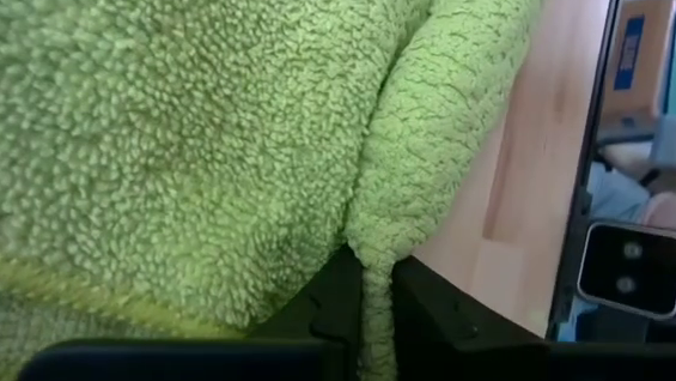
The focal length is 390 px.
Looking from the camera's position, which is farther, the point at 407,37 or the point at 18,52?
the point at 407,37

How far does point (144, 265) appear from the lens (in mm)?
76

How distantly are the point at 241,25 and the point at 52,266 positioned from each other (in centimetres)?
5.9

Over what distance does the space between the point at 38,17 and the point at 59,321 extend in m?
0.05

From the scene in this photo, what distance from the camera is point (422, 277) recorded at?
82 millimetres

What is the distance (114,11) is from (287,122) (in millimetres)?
38

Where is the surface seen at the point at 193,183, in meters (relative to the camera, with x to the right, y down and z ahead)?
(-0.030, -0.001, 0.081)

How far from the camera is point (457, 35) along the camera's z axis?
0.10 meters

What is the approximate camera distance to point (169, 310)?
0.256 ft

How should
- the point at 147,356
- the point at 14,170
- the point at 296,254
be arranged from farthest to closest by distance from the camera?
the point at 296,254
the point at 14,170
the point at 147,356

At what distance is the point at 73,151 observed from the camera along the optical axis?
0.07 meters

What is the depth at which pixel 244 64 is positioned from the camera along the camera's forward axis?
0.277 ft

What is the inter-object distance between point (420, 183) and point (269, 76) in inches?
1.67

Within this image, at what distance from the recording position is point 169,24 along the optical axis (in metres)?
0.07

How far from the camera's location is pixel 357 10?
0.09 m

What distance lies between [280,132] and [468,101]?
0.154 ft

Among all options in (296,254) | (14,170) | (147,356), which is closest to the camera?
(147,356)

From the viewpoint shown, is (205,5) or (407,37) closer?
(205,5)

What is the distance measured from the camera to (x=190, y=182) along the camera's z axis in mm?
80

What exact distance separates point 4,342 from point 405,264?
0.255ft

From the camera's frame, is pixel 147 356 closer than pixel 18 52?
Yes

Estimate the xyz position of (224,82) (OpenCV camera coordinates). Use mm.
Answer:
(-24, -23, 82)

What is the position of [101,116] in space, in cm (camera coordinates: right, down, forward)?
(-4.3, -1.3, 7.0)
